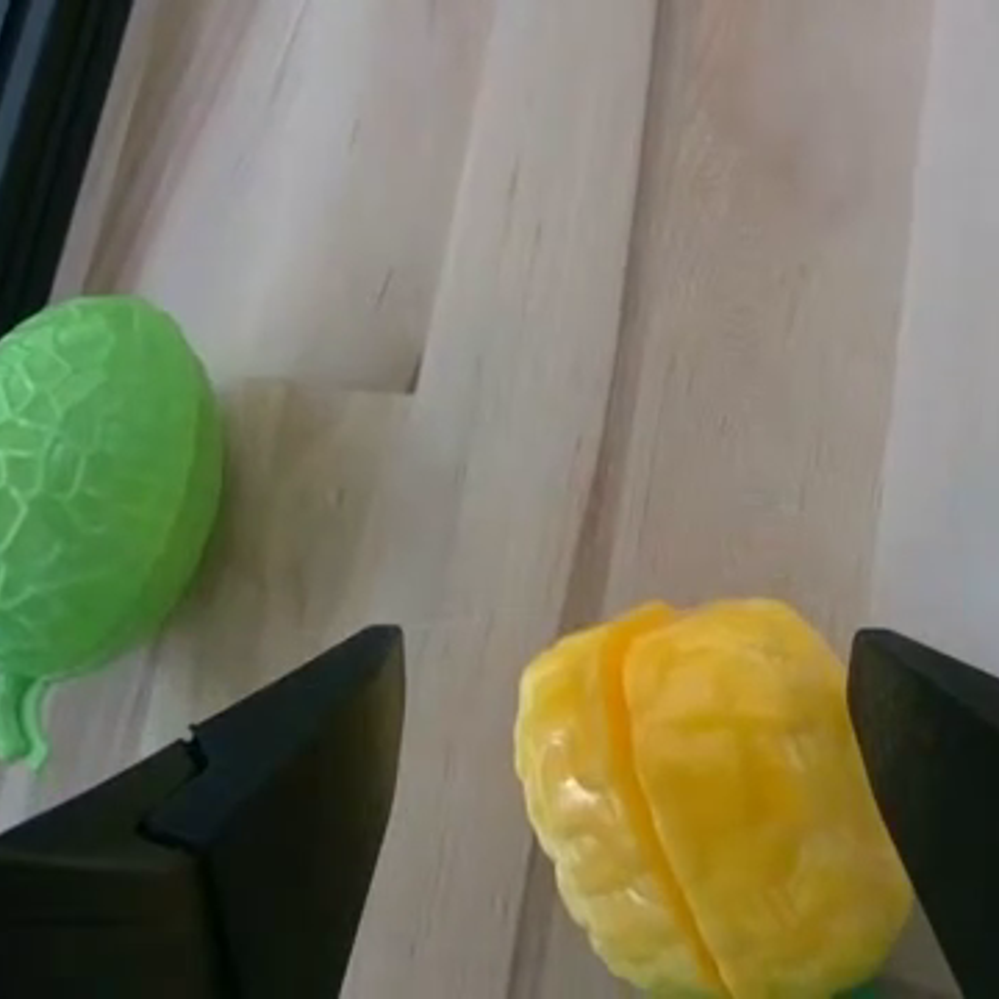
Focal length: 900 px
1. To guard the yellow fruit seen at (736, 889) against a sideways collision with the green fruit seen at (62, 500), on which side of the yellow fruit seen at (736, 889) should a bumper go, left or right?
left
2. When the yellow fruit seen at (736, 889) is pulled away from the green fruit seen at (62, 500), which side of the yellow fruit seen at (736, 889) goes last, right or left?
left
